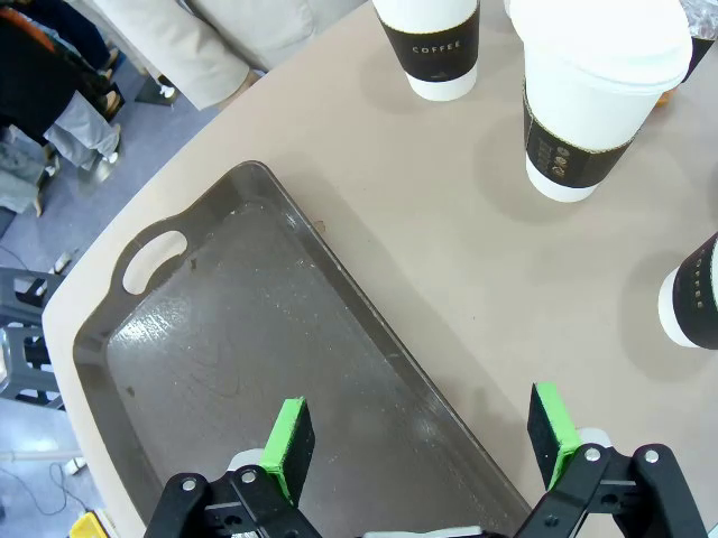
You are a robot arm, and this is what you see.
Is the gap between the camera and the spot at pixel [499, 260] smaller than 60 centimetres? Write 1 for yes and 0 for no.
1
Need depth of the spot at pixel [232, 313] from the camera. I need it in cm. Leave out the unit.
33.2
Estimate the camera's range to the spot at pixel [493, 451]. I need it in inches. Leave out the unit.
9.9
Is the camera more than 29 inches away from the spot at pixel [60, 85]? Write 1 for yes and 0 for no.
1
